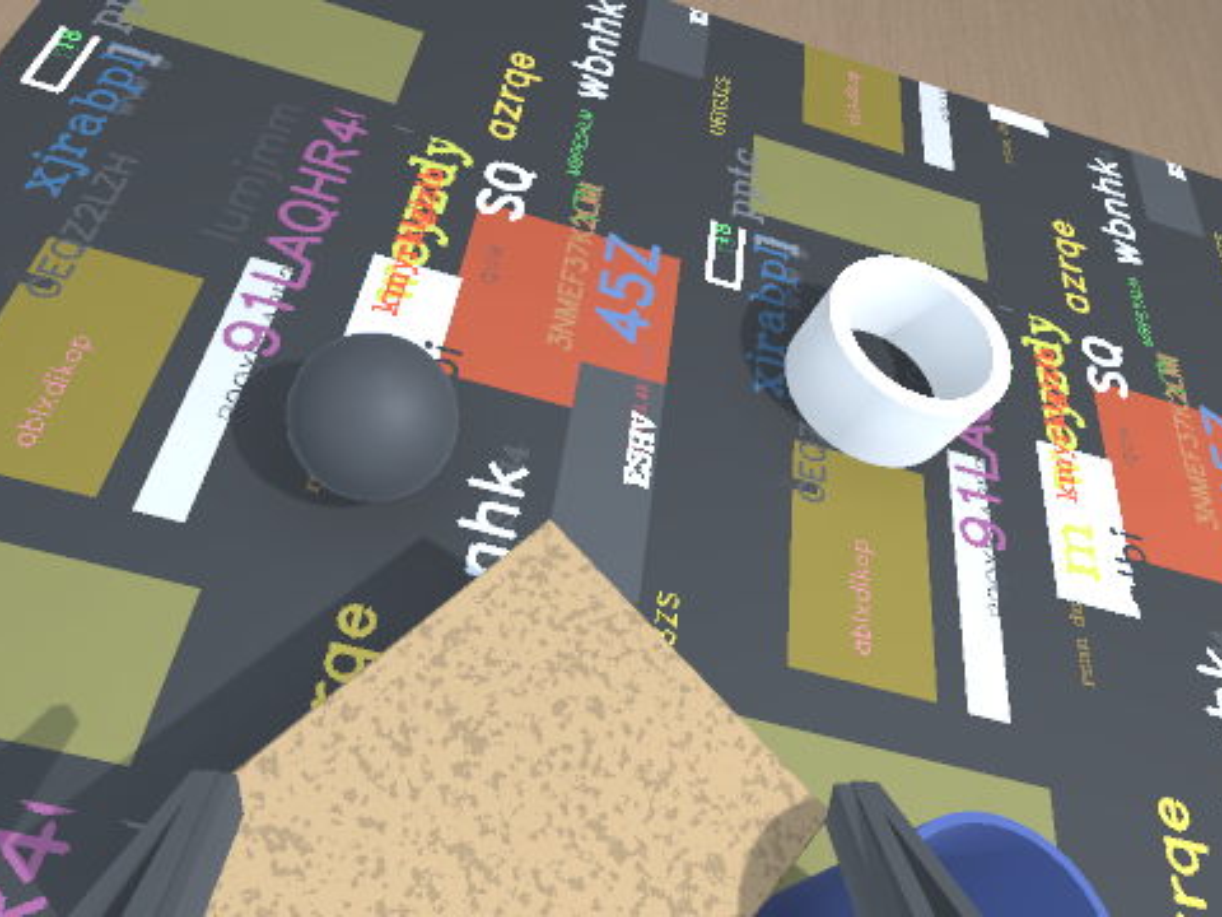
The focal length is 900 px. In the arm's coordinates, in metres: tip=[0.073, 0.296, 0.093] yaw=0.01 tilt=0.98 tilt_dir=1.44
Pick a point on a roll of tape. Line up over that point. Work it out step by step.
Roll of tape: pixel (917, 329)
Going straight down, the gripper lands at: (411, 898)
Offset right in the picture ≈ 0.244 m
Offset up in the picture ≈ 0.279 m
Picture right, in the arm's axes = (cos(yaw), sin(yaw)) = (cos(0.01), sin(0.01)) = (1.000, 0.010)
Picture up, in the arm's axes = (-sin(yaw), cos(yaw)) = (-0.010, 1.000)
Move = offset right × picture right + offset up × picture up = 0.244 × (1.000, 0.010) + 0.279 × (-0.010, 1.000) = (0.241, 0.281) m
Target = tip + move = (0.073, 0.296) + (0.241, 0.281) = (0.314, 0.577) m
Length of the move = √(0.241² + 0.281²) = 0.370 m
Already lined up (within 0.02 m)? 0.370 ≥ 0.02, so no
